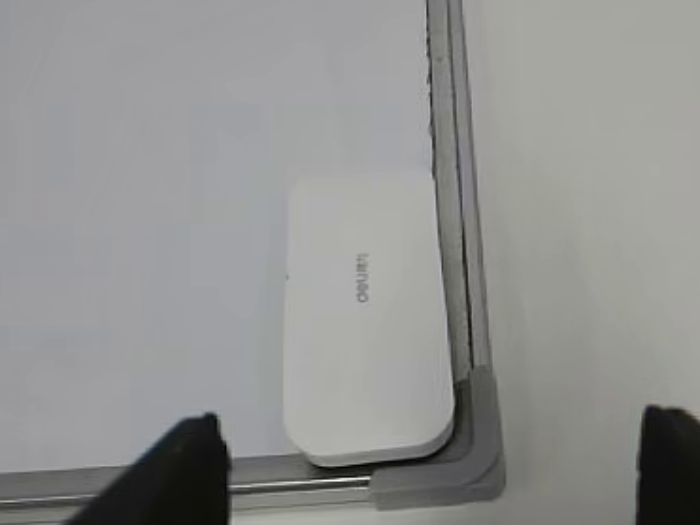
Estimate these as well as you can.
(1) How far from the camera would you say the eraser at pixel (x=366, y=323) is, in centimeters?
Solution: 34.8 cm.
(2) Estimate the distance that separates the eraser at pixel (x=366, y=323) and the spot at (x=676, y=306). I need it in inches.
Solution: 4.9 in.
